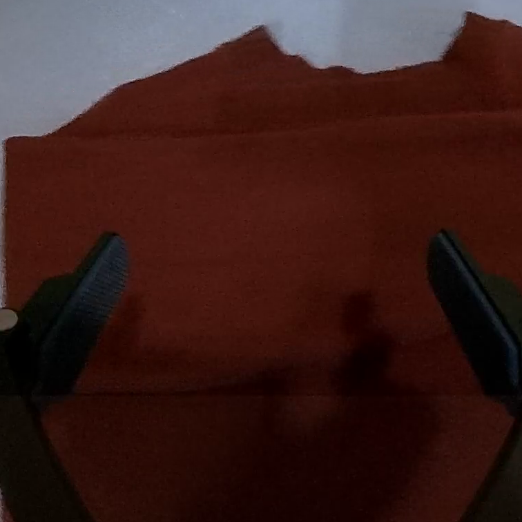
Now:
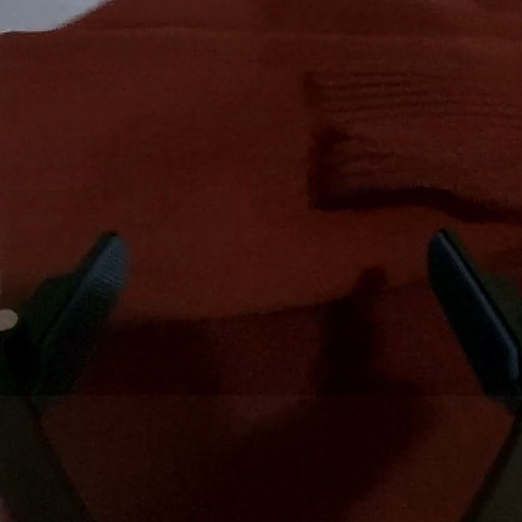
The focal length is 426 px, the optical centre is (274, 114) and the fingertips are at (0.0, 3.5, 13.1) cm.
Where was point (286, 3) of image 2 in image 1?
[255, 97]
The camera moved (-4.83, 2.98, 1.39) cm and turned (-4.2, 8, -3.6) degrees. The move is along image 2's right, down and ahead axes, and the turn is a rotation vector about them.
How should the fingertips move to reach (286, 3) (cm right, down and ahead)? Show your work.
In image 1: (255, 97)
Lens distortion: small
Without the rotation = (255, 97) rotated by (4.2, -8, 3.6) degrees = (196, 62)
Disparity in x = 196 - 286 = -90 px
Pixels from centre = 196 - 274 = -78 px
Depth = (focal length × move right - pixels from centre × move ahead) / disparity = (426 × (-4.83) - (-78) × 1.39) / (-90) = (-2057.58 - (-108.42)) / (-90) = -1949.16 / (-90) = 21.7 cm
Right of the camera = (x - centre x) × depth / focal length = (286 - 274) × 21.7 / 426 = 0.6 cm
Down from the camera = (y - centre y) × depth / focal length = (3 - 114) × 21.7 / 426 = -5.7 cm
From the fingertips = (right, down, depth) - fingertips = (0.6, -5.7, 21.7) - (0.0, 3.5, 13.1) = (0.6, -9.2, 8.6) cm
Between the fingers? no
